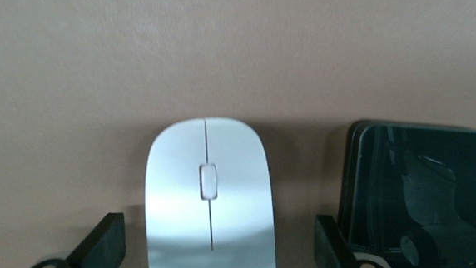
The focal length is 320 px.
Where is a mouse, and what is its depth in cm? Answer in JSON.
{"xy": [210, 231], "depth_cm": 14.5}
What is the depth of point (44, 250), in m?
0.160
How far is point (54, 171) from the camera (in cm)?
15.8
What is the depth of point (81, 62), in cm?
15.6
